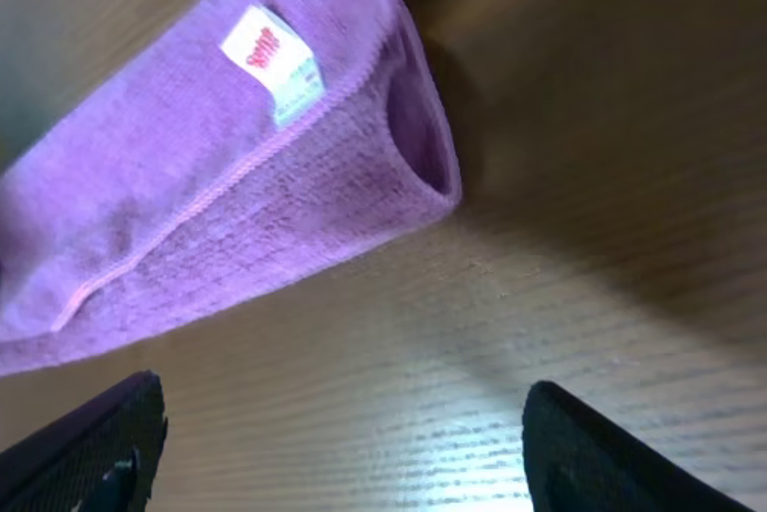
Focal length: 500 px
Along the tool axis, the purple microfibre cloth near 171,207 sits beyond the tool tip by 10.3cm.
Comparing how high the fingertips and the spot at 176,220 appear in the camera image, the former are lower.
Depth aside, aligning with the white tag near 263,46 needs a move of 2.6cm left and 6.0cm up.
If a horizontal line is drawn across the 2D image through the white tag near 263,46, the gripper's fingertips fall below it.
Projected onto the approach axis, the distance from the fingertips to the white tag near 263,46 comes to 10.0cm.
